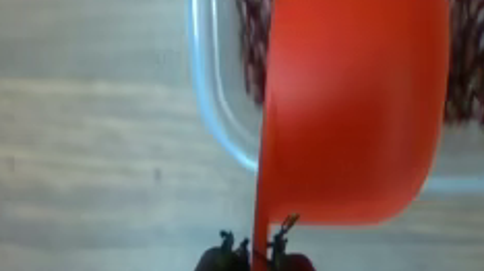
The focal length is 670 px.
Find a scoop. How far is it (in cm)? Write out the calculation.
Position in the image: (358, 19)
Edge pixels: (268, 71), (445, 85)
Apparent size = √((445 - 268)² + (85 - 71)²) = 178 px
True size ≈ 2.8 cm
Distance = focal length × true size / apparent size = 670 × 2.8 / 178 = 10.5 cm
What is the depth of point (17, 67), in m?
0.331
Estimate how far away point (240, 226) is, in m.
0.333
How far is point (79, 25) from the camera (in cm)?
32.3
